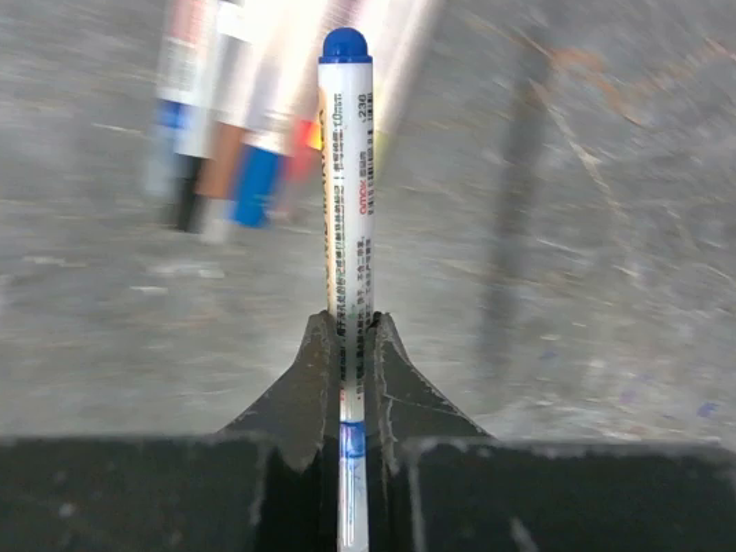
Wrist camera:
1. Work out how far the surface at 431,165 is from the camera's viewpoint. A rough figure will do. Reply in plain English.
Depth: 24 centimeters.
2. Estimate how far from the lens the surface at 713,79 is. A rough figure will do. Reply in plain English.
About 21 centimeters.
3. Quick check: how far is the surface at 279,406 from the surface at 713,79? A rough figure will do. Reply in plain English.
approx 20 centimeters
4. What is the distance between the camera and the surface at 175,277? A rough figure will do. Reply in plain English.
I'd say 27 centimeters.
5. How far does the camera sit from the surface at 600,128? A rough figure will do. Reply in plain English.
Somewhere near 22 centimeters.
